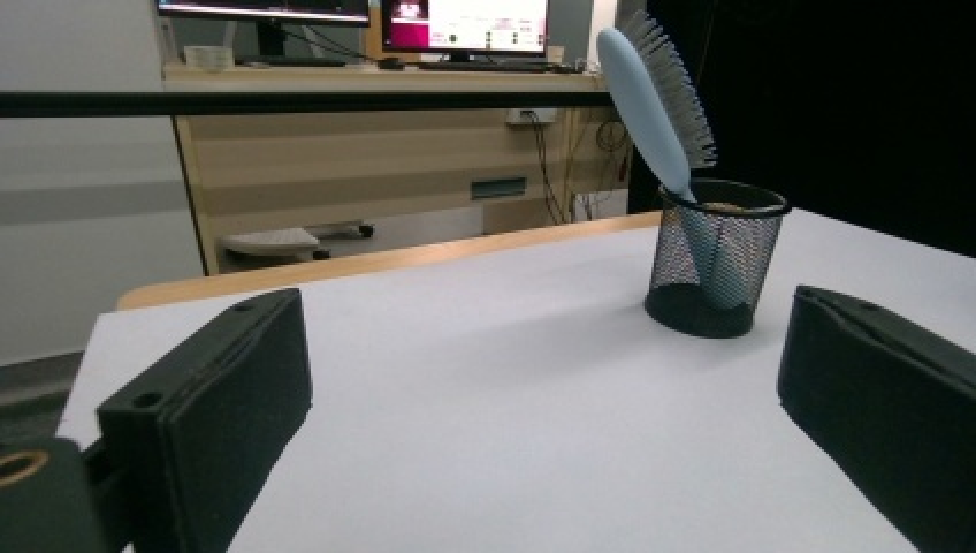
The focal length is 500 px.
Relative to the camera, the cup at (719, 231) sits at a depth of 33.3 centimeters.
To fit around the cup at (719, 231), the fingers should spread 7.5 centimeters.
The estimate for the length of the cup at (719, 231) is 12.3 centimeters.
